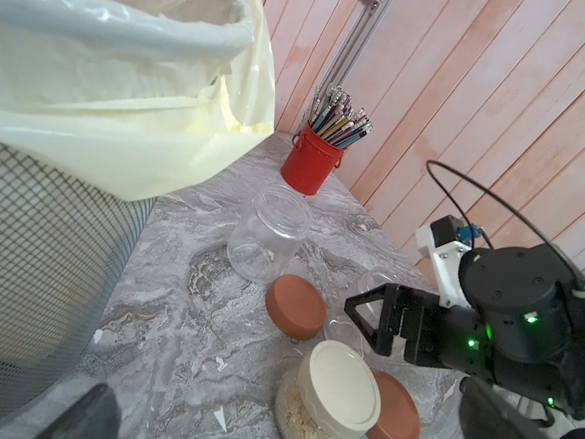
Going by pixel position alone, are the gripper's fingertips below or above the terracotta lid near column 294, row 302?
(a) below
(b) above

(a) below

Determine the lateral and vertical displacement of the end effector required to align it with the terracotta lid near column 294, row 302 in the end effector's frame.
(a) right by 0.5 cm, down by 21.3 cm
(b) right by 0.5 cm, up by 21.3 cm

(a) right by 0.5 cm, down by 21.3 cm

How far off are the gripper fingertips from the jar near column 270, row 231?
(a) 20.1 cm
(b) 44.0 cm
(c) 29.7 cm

(c) 29.7 cm

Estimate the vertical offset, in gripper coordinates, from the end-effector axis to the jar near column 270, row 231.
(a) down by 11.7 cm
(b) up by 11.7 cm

(a) down by 11.7 cm

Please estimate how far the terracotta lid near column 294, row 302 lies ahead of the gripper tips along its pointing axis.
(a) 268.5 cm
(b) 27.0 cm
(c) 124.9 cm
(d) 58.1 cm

(b) 27.0 cm

